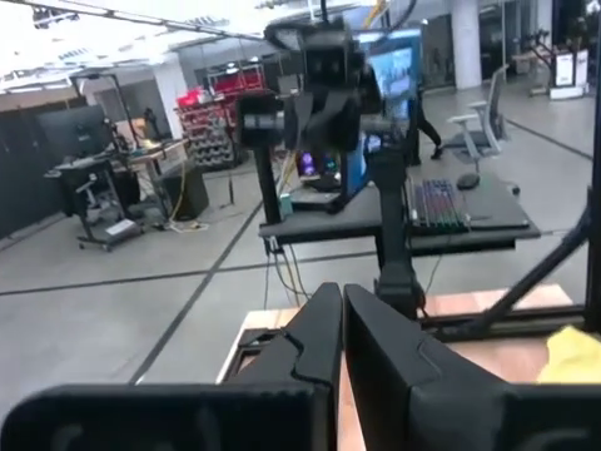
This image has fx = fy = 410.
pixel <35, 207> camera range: 506 cm.
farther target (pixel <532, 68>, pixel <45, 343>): Pixel <532, 68>.
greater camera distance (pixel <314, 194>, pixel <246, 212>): Pixel <246, 212>.
